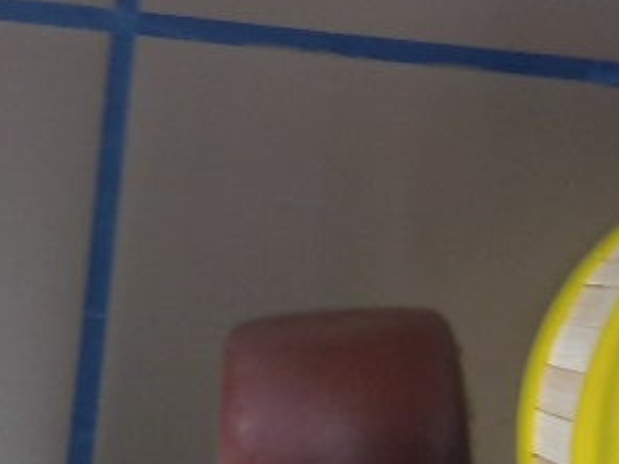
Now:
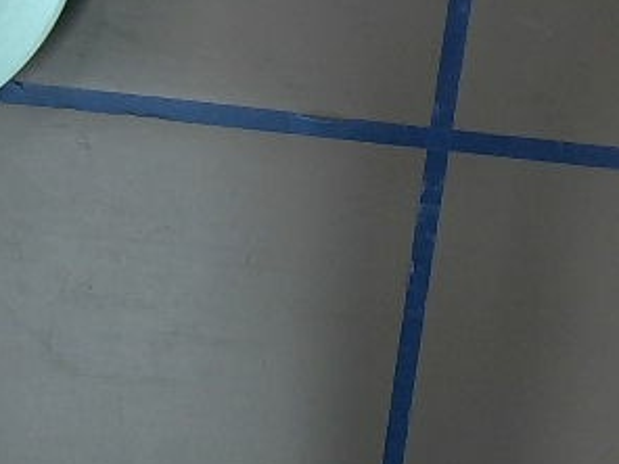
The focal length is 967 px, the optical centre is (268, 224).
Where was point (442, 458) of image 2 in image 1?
out of view
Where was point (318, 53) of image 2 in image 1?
out of view
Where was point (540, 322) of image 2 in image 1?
out of view
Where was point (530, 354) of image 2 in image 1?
out of view
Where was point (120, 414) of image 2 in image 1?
out of view
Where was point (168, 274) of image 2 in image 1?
out of view
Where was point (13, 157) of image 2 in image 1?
out of view
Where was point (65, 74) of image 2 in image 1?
out of view
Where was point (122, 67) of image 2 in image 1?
out of view
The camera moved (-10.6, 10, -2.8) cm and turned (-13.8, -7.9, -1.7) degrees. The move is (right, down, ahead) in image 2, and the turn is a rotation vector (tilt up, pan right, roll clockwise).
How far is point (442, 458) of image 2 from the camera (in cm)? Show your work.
Same point in image 1: out of view, so can't triangulate
Estimated depth ≈ 46.4 cm
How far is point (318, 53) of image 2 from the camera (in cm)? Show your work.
Same point in image 1: out of view, so can't triangulate
Estimated depth ≈ 42.8 cm
